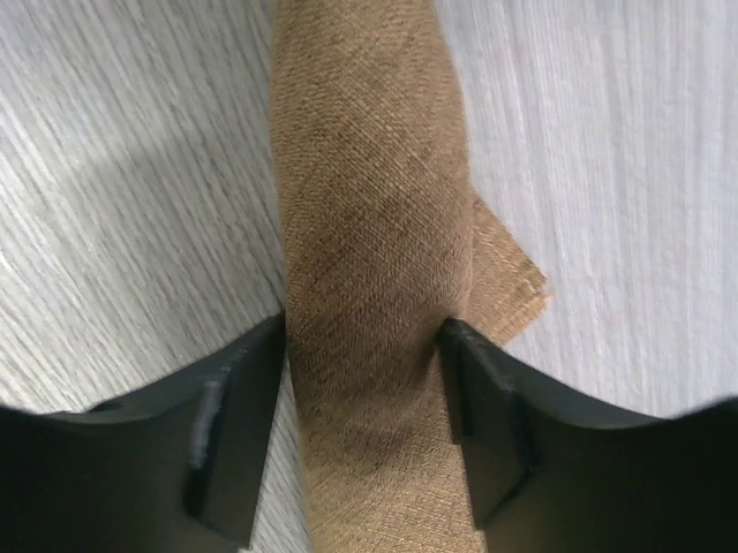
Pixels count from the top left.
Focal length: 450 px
1. Tell me how far into the scene the spot at pixel <302, 131> sits, measured from the camera. Measure in millimetres.
The spot at pixel <302, 131> sits about 120 millimetres away.
2. Which is the more faraway one, the napkin at <369, 207> or the spot at pixel <447, 399>?
That's the spot at pixel <447, 399>.
3. Is the spot at pixel <309, 203> less than 300 millimetres from the camera?
yes
4. how far apart the napkin at <369, 207> and the spot at pixel <309, 203>
Measure in millimetres.
17 millimetres
5. Range to the spot at pixel <599, 101>? Measure in millimetres.
Around 174 millimetres.
6. The spot at pixel <475, 371>: more than 50 millimetres from the lens or not?
yes
